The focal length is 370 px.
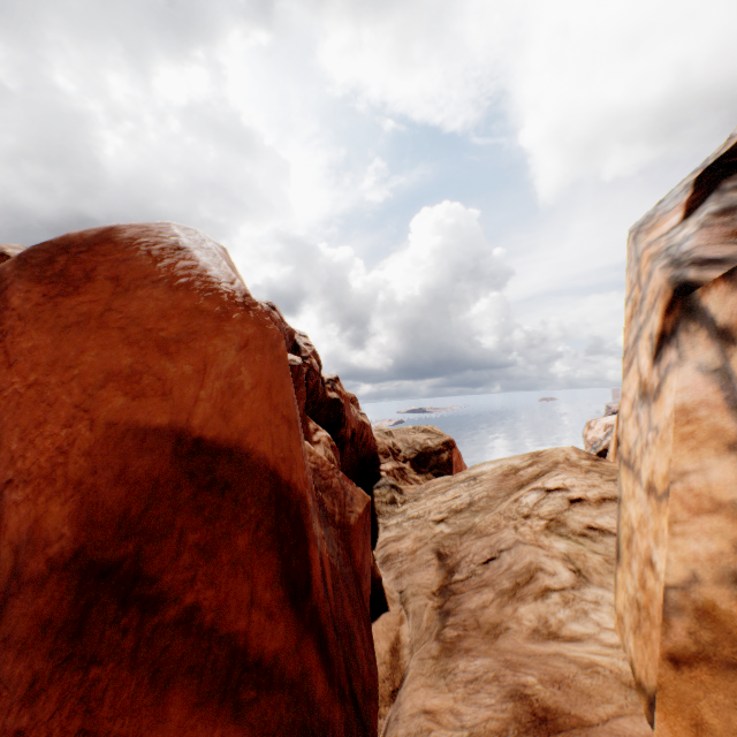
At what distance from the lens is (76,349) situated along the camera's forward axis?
175 centimetres

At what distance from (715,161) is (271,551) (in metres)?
11.5

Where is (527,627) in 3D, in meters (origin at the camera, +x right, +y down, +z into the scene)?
(3.08, 4.99, 7.11)

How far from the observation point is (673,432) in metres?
4.77

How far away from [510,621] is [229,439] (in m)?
8.17

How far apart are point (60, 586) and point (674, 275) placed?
7.97 metres

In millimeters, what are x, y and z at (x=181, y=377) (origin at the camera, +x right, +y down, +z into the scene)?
(-863, 40, 1699)

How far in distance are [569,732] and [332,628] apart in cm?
532

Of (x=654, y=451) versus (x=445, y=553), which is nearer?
(x=654, y=451)

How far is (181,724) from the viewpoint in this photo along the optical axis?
1.13 meters

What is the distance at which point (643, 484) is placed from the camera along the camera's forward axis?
592 centimetres

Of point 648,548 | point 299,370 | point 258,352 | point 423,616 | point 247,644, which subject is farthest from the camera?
point 299,370

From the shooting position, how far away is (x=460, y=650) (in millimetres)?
7062

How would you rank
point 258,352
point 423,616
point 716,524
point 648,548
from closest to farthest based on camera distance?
1. point 258,352
2. point 716,524
3. point 648,548
4. point 423,616

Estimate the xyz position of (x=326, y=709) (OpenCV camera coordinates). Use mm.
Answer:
(-169, 1375, 1484)

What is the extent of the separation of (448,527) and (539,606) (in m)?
6.51

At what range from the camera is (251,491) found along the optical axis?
63.7 inches

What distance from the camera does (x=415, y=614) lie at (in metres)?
9.78

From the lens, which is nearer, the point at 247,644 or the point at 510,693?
the point at 247,644

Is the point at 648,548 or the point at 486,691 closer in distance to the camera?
the point at 648,548

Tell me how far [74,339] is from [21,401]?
1.14 ft

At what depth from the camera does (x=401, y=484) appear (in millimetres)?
22953

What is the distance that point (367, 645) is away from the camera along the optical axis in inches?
92.5
